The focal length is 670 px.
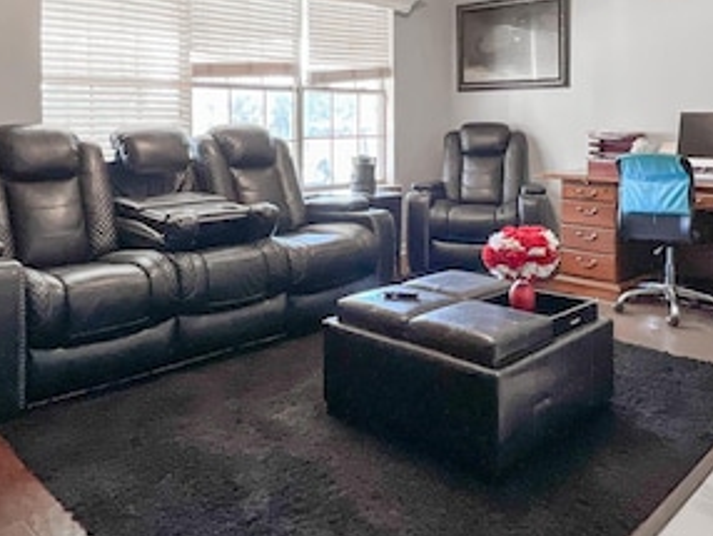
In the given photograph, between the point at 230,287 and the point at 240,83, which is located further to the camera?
the point at 240,83

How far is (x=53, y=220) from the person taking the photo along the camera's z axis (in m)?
3.06

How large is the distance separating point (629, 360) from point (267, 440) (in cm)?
167

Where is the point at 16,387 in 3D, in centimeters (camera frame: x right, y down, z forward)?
(-120, 39, 252)

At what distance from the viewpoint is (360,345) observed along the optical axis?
7.75ft

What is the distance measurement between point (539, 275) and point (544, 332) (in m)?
0.29

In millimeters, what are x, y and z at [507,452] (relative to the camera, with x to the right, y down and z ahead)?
(441, 511, 2080)

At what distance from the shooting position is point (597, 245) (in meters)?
4.25

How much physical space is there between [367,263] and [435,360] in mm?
1553

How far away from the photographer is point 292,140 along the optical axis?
15.1 feet

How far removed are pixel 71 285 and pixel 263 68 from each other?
219cm

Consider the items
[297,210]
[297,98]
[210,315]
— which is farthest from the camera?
[297,98]

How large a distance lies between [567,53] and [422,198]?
1538mm

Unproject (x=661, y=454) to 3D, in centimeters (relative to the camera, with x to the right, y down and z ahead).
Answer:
(96, 56, 225)

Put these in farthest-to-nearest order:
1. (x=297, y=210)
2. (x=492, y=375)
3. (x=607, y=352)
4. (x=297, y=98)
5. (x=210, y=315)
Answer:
(x=297, y=98), (x=297, y=210), (x=210, y=315), (x=607, y=352), (x=492, y=375)

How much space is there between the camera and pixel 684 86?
4.23 meters

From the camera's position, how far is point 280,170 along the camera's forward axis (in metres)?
3.89

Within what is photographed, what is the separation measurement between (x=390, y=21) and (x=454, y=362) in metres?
3.60

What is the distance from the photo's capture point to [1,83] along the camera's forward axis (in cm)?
322

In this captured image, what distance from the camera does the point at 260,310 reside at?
127 inches

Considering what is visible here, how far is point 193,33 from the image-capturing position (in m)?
3.85

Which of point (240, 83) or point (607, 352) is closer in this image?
point (607, 352)
